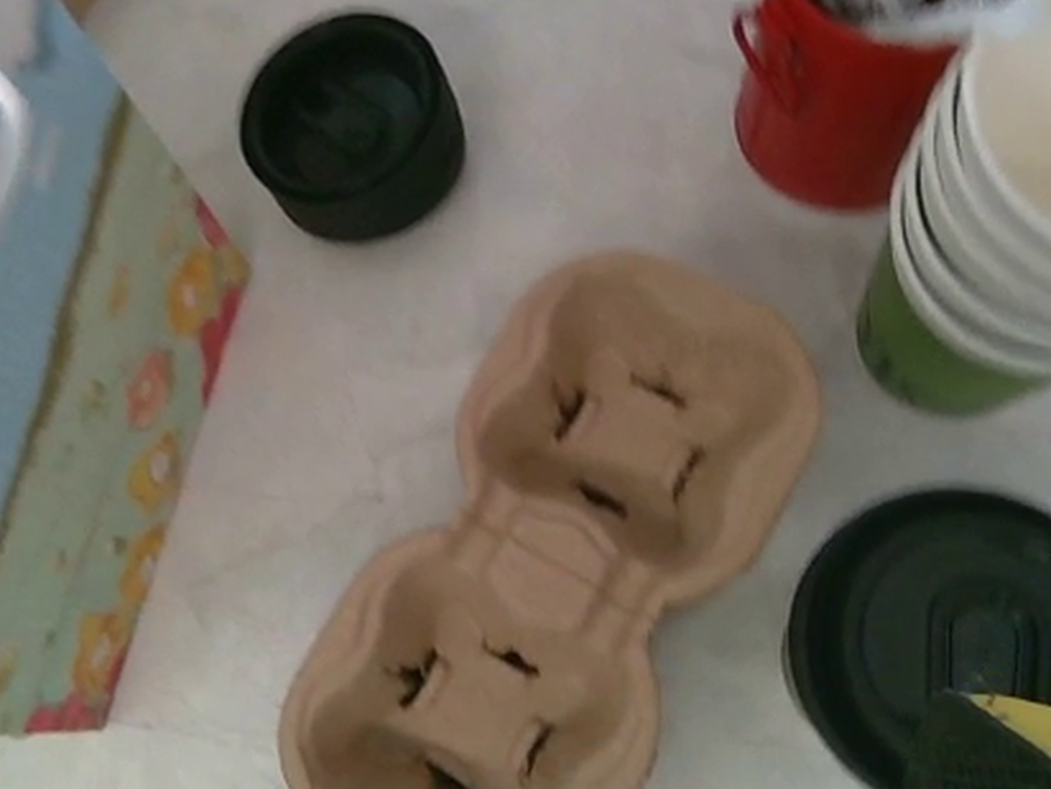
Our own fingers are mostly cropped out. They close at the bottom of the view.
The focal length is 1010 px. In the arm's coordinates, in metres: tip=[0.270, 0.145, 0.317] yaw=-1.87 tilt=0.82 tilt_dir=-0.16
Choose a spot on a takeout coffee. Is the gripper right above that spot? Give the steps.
Takeout coffee: at (970, 639)
Spot straight below the gripper: (526, 744)
Gap right in the image ~ 0.118 m
Gap up in the image ~ 0.025 m
Image right, in the arm's axes = (cos(yaw), sin(yaw)) = (cos(-1.87), sin(-1.87)) = (-0.295, -0.956)
Image up, in the arm's axes = (-sin(yaw), cos(yaw)) = (0.956, -0.295)
Move = gap right * image right + gap up * image up = 0.118 * (-0.295, -0.956) + 0.025 * (0.956, -0.295) = (-0.011, -0.120) m
New position = tip + move = (0.270, 0.145) + (-0.011, -0.120) = (0.259, 0.025) m
Length of the move = sqrt((-0.011)**2 + (-0.120)**2) = 0.121 m
Lined up (within 0.02 m)? 0.121 >= 0.02, so no
